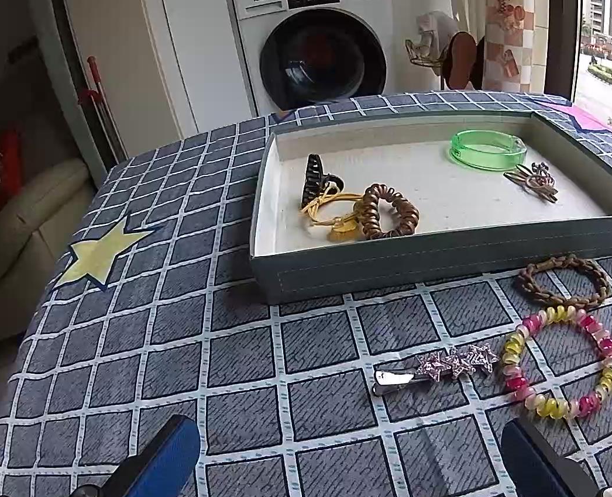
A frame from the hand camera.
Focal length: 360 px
dist the point at (488, 287) to the star hair clip located at (433, 371)? -> roughly 7 cm
The point at (144, 176) vs the point at (60, 452): is the first one nearer the camera? -> Nope.
Tell me the distance from the camera to the star hair clip located at (433, 371). -> The depth is 15 cm.
